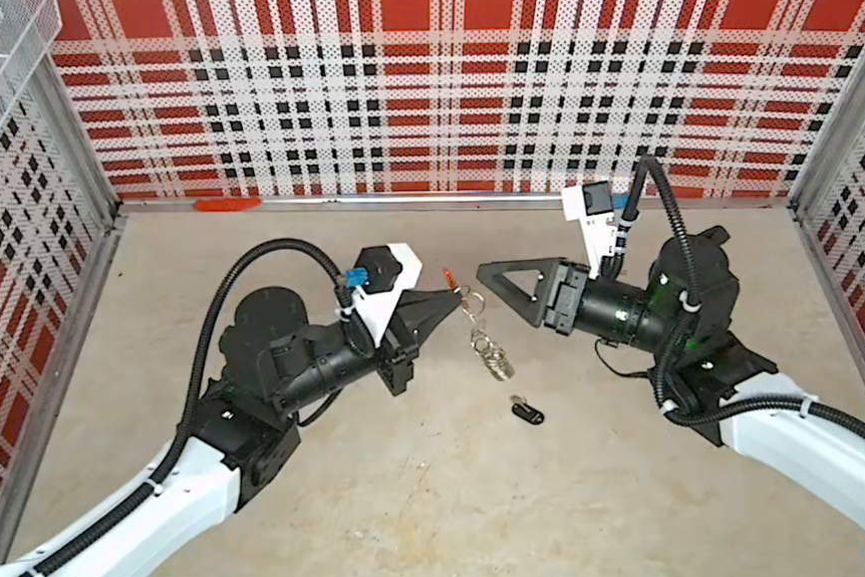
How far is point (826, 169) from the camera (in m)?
1.191
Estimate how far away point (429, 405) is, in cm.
100.2
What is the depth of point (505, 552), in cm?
87.3
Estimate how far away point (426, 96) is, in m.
1.145
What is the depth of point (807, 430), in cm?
54.4
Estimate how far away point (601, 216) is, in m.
0.694
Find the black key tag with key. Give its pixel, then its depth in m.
(522, 407), 0.989 m
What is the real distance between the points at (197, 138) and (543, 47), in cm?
57.0
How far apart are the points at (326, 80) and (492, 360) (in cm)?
58.4
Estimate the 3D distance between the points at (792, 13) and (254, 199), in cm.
88.4
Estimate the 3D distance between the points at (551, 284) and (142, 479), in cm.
37.4
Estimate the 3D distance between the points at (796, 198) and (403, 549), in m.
0.891
